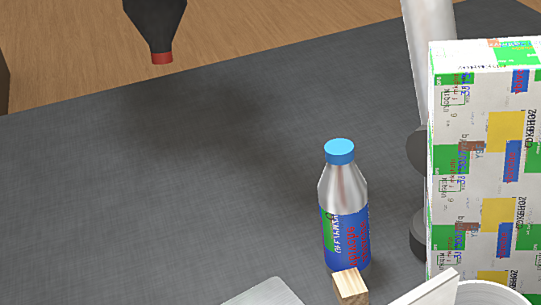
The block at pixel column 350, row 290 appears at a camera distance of 699 mm.
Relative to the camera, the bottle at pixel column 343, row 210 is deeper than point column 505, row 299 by 97 mm.
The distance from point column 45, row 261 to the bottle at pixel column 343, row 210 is 399 mm.
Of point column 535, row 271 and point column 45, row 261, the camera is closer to point column 535, row 271.
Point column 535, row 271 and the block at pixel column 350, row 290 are 187 mm apart.
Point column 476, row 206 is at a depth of 582 mm.
